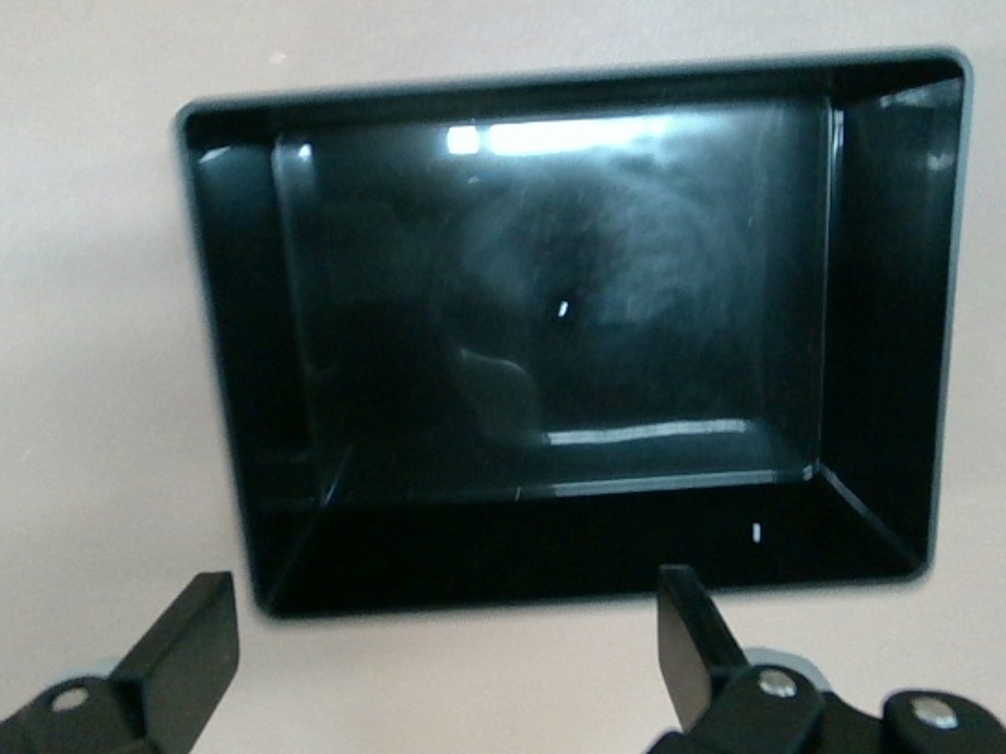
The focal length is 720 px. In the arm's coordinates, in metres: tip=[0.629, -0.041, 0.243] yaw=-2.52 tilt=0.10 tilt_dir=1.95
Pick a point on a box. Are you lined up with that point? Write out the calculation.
Box: at (877, 337)
Where the gripper would land: (482, 333)
Error right in the picture ≈ 0.198 m
Error up in the picture ≈ 0.008 m
Picture right, in the arm's axes = (cos(yaw), sin(yaw)) = (cos(-2.52), sin(-2.52)) = (-0.813, -0.582)
Picture up, in the arm's axes = (-sin(yaw), cos(yaw)) = (0.582, -0.813)
Move = error right × picture right + error up × picture up = 0.198 × (-0.813, -0.582) + 0.008 × (0.582, -0.813) = (-0.156, -0.122) m
Target = tip + move = (0.629, -0.041) + (-0.156, -0.122) = (0.473, -0.163) m
Length of the move = √((-0.156)² + (-0.122)²) = 0.198 m
Lined up (within 0.02 m)? 0.198 ≥ 0.02, so no
